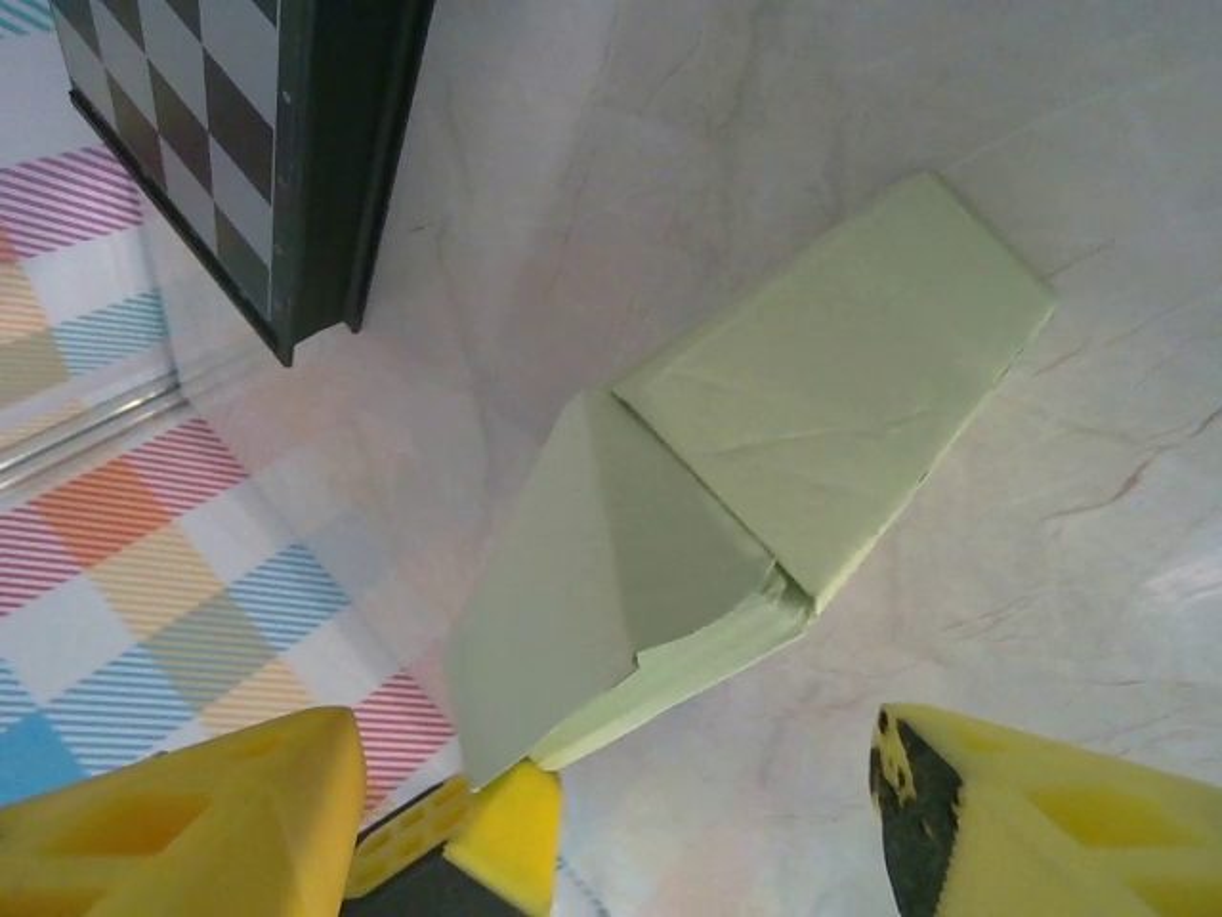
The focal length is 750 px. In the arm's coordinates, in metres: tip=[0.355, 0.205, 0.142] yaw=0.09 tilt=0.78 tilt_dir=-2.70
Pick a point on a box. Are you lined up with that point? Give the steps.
Box: pixel (764, 478)
Where the gripper would land, going straight down: (694, 662)
Gap right in the image ≈ -0.006 m, after correcting for the viewing angle (in raw pixels, the point is right of the landing spot)
Gap up in the image ≈ 0.017 m
Image right, in the arm's axes = (cos(yaw), sin(yaw)) = (cos(0.09), sin(0.09)) = (0.996, 0.090)
Image up, in the arm's axes = (-sin(yaw), cos(yaw)) = (-0.090, 0.996)
Move = gap right × image right + gap up × image up = -0.006 × (0.996, 0.090) + 0.017 × (-0.090, 0.996) = (-0.008, 0.016) m
Goal = tip + move = (0.355, 0.205) + (-0.008, 0.016) = (0.347, 0.221) m
Distance to move = √((-0.008)² + 0.016²) = 0.018 m
Lined up (within 0.02 m)? 0.018 < 0.02, so yes
